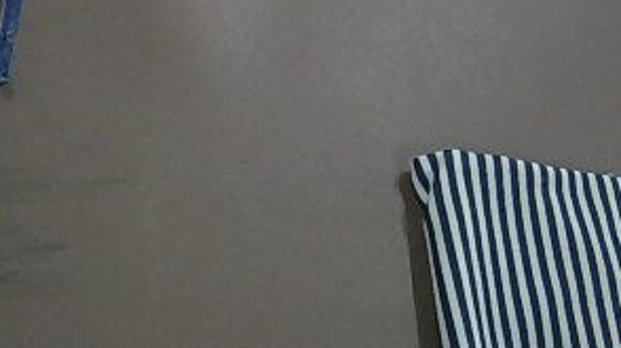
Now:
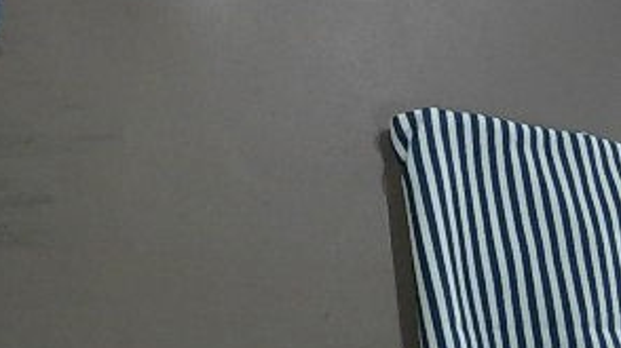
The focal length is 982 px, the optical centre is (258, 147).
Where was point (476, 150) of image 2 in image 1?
[499, 193]
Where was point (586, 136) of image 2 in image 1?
[612, 177]
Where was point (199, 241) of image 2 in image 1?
[216, 289]
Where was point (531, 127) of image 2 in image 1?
[555, 169]
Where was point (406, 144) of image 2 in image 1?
[427, 187]
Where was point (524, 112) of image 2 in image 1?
[549, 153]
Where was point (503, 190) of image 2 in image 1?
[528, 234]
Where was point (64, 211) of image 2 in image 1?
[78, 259]
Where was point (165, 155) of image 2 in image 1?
[182, 199]
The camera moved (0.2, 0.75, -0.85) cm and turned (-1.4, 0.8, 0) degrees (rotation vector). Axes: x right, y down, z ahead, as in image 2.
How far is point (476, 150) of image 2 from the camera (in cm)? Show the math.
Same point in image 1: (499, 193)
Lens distortion: small
With the camera's turn undone = (499, 193) rotated by (1.4, -0.8, 0) degrees = (484, 169)
Parallax in y = 169 - 150 = 19 px
Pixels from centre = 169 - 147 = 22 px
Depth = (focal length × move down - pixels from centre × move ahead) / parallax = (982 × 0.75 - 22 × (-0.85)) / 19 = (736.5 - (-18.7)) / 19 = 755.2 / 19 = 39.7 cm
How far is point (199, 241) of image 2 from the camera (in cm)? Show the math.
Same point in image 1: (216, 289)
Lens distortion: small
With the camera's turn undone = (216, 289) rotated by (1.4, -0.8, 0) degrees = (202, 265)
Parallax in y = 265 - 241 = 24 px
Pixels from centre = 265 - 147 = 118 px
Depth = (focal length × move down - pixels from centre × move ahead) / parallax = (982 × 0.75 - 118 × (-0.85)) / 24 = (736.5 - (-100.3)) / 24 = 836.8 / 24 = 34.9 cm
